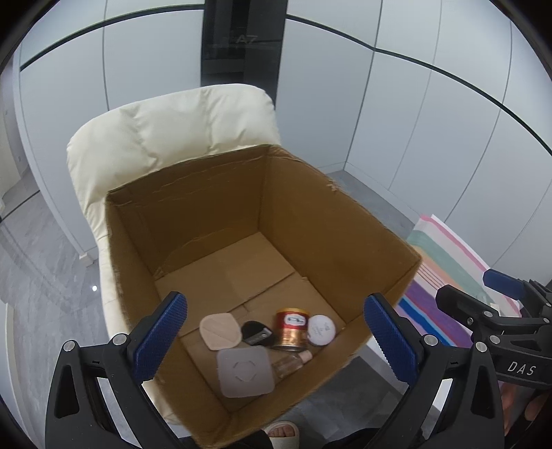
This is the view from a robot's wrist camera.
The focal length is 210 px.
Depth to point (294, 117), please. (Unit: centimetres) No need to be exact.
About 104 centimetres
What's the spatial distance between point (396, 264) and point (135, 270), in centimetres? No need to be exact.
About 34 centimetres
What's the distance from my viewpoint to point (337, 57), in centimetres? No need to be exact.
About 86 centimetres
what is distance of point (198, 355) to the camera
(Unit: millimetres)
About 288 millimetres
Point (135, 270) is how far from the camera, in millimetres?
About 231 millimetres
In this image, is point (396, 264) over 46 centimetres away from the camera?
No
